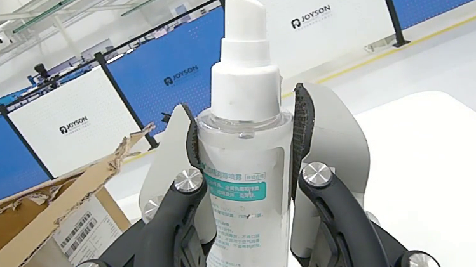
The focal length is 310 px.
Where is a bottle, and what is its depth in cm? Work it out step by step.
Position in the image: (243, 134)
Endpoints: (199, 146), (290, 149)
Apparent span = √((290 − 199)² + (149 − 146)²) = 91 px
True span ≈ 3.2 cm
Distance = focal length × true span / apparent span = 310 × 3.2 / 91 = 10.9 cm
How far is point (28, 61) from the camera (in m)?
5.042
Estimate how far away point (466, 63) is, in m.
2.099
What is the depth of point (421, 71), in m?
2.261
